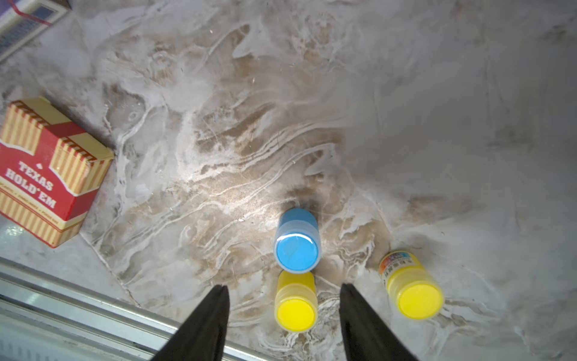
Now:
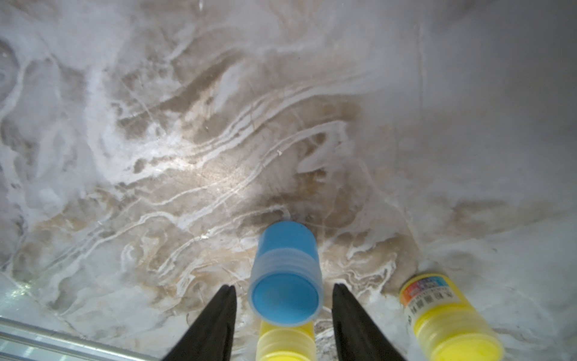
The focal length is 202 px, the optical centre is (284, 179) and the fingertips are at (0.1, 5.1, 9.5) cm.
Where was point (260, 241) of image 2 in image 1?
[279, 223]
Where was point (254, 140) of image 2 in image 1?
[278, 154]
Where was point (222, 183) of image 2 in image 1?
[256, 181]
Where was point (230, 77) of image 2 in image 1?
[266, 117]
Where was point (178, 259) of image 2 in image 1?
[220, 237]
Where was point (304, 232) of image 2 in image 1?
[309, 215]
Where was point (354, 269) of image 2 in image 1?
[344, 247]
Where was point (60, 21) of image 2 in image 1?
[175, 87]
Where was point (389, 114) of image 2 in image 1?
[360, 139]
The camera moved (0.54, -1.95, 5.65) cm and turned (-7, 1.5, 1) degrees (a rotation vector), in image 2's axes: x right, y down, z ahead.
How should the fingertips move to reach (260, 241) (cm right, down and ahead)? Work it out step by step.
Same point in image 1: (279, 223)
Lens distortion: small
Corrected for the turn = (279, 223) rotated by (7, -1.5, -1) degrees = (274, 198)
Disparity in y = 198 - 241 = -43 px
Pixels from centre = 198 - 179 = 19 px
Depth = (focal length · move down - pixels from centre · move ahead) / disparity = (202 · (-1.95) - 19 · 5.65) / (-43) = (-393.9 - 107.35) / (-43) = -501.25 / (-43) = 11.7 cm
Right of the camera ≈ -1.4 cm
Down from the camera ≈ 3.3 cm
From the fingertips = (right, down, depth) - fingertips = (-1.4, 3.3, 11.7) - (0.1, 5.1, 9.5) = (-1.5, -1.8, 2.2) cm
Between the fingers? no
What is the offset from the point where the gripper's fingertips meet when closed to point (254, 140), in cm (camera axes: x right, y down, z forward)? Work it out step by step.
Same point in image 1: (278, 154)
Lens distortion: small
Corrected for the turn = (278, 154) rotated by (7, -1.5, -1) degrees = (272, 129)
Disparity in x = 272 - 254 = 18 px
Pixels from centre = 272 - 284 = -12 px
Depth = (focal length · move right - pixels from centre · move ahead) / disparity = (202 · 0.54 - (-12) · 5.65) / 18 = (109.08 - (-67.8)) / 18 = 176.88 / 18 = 9.8 cm
Right of the camera ≈ -1.5 cm
Down from the camera ≈ -1.7 cm
From the fingertips = (right, down, depth) - fingertips = (-1.5, -1.7, 9.8) - (0.1, 5.1, 9.5) = (-1.6, -6.8, 0.3) cm
Between the fingers? no
